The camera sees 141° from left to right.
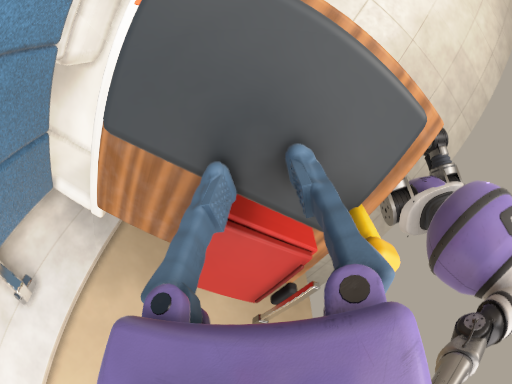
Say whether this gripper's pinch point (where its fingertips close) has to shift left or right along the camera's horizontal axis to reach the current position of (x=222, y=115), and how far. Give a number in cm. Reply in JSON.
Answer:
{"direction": "left", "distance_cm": 2.2}

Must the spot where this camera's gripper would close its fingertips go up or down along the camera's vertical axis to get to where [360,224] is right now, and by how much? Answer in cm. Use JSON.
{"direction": "down", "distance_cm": 3.7}

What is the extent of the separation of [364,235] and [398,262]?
0.03 metres

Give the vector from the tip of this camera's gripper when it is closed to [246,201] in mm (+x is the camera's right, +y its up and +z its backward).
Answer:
(-18, -28, -204)

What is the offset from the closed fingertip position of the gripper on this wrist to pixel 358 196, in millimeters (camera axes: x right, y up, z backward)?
(78, -16, -15)

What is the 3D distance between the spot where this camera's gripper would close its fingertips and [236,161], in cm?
1.7

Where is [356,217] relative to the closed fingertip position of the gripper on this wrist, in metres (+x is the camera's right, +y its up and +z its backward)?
(0.076, -0.032, -0.014)

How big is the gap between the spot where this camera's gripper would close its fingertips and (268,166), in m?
0.008

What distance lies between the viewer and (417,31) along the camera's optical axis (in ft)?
2.24

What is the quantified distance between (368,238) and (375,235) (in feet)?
0.05

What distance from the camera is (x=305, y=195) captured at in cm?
9.8

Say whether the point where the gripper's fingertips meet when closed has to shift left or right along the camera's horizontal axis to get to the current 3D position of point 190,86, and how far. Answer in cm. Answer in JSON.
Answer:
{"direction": "left", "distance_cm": 4.1}

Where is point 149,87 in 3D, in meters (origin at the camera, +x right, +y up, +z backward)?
(-0.066, 0.065, -0.106)

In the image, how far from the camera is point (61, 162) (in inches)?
30.39

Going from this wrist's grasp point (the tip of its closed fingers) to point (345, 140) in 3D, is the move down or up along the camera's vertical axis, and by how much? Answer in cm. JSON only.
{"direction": "up", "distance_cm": 2.1}

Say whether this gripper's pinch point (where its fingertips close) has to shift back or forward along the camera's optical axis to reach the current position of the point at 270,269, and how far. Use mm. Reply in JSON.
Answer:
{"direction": "forward", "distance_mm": 209}

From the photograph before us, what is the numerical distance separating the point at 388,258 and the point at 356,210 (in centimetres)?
5.2

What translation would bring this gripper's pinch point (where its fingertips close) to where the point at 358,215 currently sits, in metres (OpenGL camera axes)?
(0.078, -0.031, -0.014)

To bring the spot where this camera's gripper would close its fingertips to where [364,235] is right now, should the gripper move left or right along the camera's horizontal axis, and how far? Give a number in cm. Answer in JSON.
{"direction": "right", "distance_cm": 7.5}

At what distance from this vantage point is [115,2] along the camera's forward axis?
487 mm
